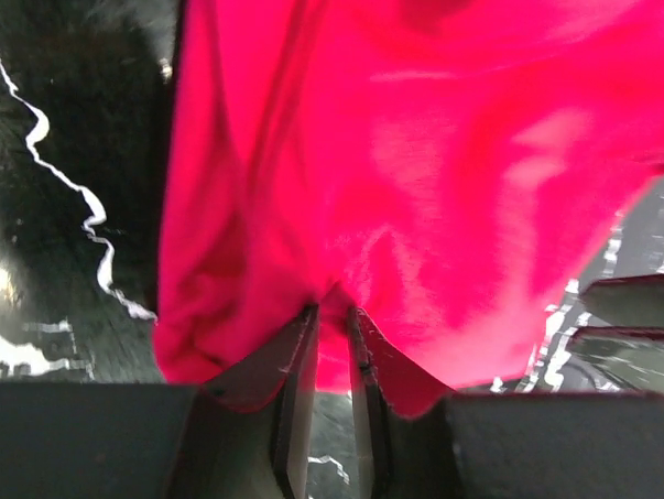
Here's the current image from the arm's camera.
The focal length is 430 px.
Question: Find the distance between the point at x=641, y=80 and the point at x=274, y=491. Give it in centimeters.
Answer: 19.5

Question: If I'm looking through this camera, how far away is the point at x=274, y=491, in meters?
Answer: 0.064

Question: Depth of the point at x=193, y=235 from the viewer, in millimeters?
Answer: 121

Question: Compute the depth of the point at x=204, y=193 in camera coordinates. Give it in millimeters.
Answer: 118

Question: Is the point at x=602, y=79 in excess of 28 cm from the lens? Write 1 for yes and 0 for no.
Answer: 0

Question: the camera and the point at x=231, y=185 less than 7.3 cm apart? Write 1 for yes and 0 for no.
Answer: 0

